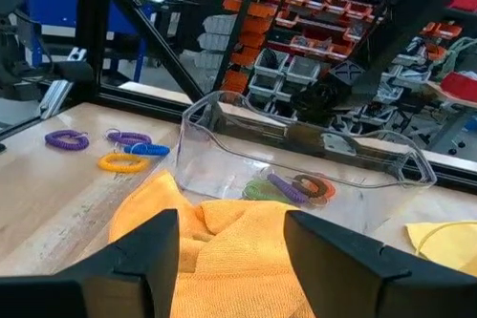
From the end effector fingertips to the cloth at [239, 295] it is 15.7 cm.
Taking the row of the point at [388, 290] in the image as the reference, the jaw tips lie above it.
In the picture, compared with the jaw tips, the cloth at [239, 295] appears lower.
